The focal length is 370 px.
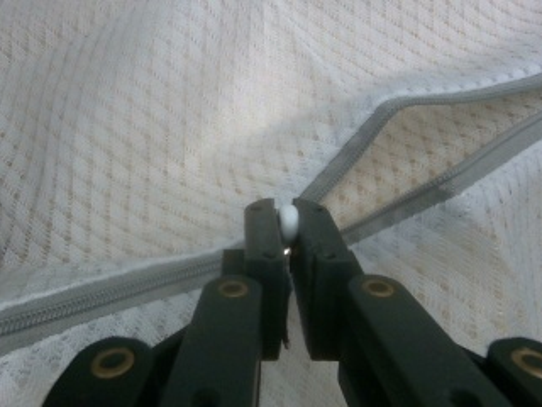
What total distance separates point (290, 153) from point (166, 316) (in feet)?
0.225

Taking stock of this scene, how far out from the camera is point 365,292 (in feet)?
0.220

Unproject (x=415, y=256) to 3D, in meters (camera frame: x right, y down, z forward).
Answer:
(0.047, 0.018, 0.124)

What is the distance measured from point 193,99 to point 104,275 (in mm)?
72

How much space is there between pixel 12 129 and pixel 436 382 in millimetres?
154

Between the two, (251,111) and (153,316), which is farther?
(251,111)

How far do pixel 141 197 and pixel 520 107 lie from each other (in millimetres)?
139

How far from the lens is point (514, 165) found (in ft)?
0.428

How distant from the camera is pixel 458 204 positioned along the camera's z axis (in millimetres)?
126

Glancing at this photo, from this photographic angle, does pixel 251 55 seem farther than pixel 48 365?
Yes

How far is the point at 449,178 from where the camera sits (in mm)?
128

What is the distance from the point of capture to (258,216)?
0.299ft

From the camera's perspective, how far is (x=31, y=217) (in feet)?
0.407

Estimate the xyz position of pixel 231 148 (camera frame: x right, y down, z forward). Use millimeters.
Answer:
(-15, -20, 134)

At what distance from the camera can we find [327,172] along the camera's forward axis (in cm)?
13.0

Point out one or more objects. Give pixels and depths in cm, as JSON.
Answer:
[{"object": "zipper", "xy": [459, 177], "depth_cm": 12.8}]

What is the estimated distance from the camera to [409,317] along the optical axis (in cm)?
6.1
